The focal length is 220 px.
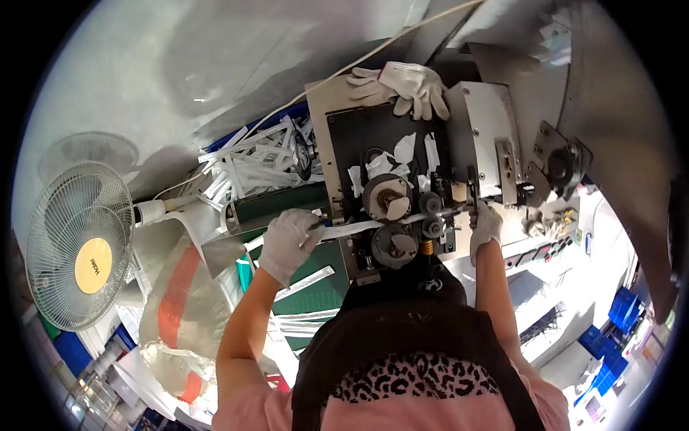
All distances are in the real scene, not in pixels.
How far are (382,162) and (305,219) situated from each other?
20.5 cm

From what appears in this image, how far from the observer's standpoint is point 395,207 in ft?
1.201

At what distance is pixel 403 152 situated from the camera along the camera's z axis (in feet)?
1.455

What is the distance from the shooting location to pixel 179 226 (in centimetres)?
86.6

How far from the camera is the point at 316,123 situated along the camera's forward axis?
0.449 metres

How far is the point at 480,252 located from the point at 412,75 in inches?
15.19

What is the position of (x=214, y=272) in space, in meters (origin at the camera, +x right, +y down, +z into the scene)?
(-0.363, 0.115, 0.505)

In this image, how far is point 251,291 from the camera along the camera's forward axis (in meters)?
0.321

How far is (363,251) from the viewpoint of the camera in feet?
1.569

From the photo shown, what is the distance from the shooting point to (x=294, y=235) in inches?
14.09

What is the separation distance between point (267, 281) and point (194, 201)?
731 millimetres

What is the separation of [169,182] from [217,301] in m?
1.037

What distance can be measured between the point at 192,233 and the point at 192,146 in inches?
15.23

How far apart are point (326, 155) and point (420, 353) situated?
16.87 inches

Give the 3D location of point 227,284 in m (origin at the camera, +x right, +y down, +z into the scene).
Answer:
(-0.516, 0.230, 0.812)

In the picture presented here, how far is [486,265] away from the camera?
0.334m

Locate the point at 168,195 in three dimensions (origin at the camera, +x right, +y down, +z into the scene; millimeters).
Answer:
(-1164, -220, 1055)

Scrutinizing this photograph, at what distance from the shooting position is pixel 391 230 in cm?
40.7
